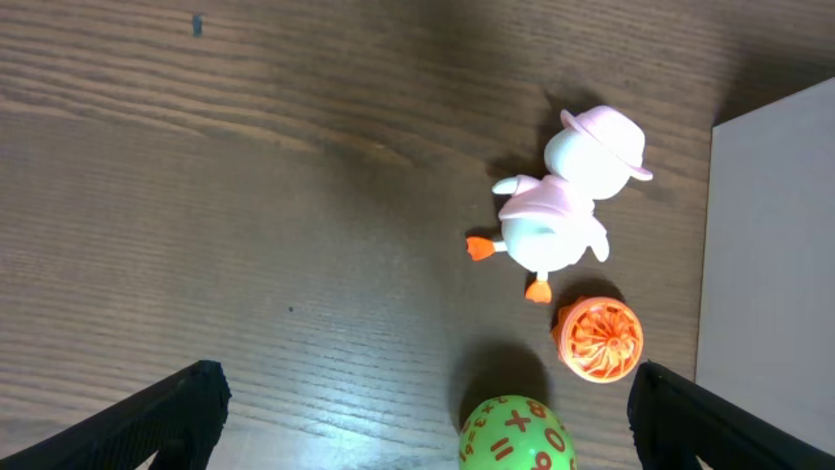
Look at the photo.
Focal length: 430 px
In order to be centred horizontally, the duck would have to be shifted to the left.
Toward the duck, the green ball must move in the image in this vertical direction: up.
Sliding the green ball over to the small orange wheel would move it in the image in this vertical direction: up.
